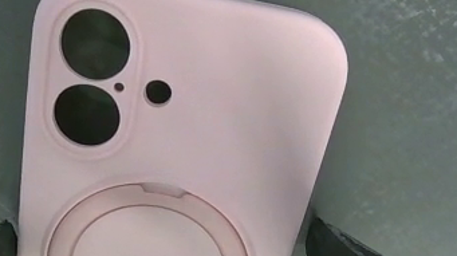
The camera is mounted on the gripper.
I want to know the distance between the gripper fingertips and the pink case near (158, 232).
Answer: 0.7 cm
